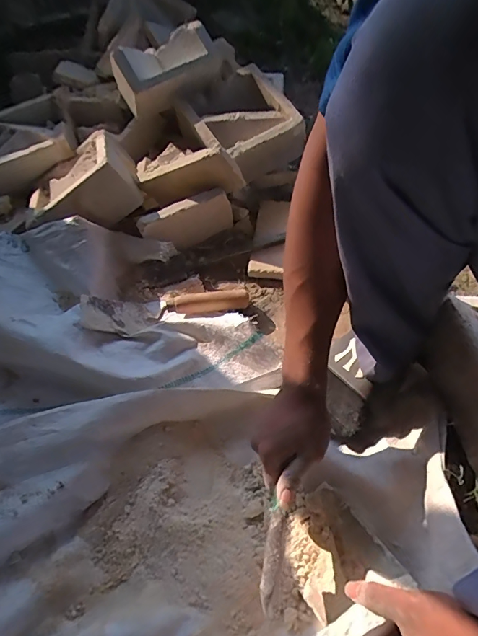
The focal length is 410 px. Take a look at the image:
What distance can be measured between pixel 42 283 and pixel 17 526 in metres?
0.403

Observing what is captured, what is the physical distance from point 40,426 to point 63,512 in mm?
110

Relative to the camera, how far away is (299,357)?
0.453 meters

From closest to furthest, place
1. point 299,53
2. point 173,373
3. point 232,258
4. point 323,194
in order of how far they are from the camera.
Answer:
point 323,194, point 173,373, point 232,258, point 299,53

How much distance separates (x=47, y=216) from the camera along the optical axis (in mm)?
722

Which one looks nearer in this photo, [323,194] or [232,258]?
[323,194]

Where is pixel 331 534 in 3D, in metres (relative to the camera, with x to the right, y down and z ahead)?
(0.103, 0.242, 0.456)

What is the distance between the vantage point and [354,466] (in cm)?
50.5

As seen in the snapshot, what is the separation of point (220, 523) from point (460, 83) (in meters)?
0.474

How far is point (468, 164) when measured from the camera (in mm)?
221

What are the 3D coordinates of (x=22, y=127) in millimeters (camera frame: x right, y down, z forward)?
(-462, -407, 875)

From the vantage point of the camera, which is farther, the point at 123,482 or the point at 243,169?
the point at 243,169

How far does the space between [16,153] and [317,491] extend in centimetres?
83.4

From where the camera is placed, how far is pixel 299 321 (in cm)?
44.8

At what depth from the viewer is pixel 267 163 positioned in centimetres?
86.6

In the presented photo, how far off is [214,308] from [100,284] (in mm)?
209

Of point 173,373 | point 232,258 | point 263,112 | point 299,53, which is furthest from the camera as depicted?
point 299,53

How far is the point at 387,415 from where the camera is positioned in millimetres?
544

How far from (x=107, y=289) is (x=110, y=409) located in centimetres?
26.3

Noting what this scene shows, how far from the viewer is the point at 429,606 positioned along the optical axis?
335mm

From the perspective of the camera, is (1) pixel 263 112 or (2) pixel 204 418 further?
(1) pixel 263 112

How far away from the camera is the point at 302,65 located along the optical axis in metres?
1.356

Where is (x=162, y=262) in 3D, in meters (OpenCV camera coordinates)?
(-0.140, -0.103, 0.753)
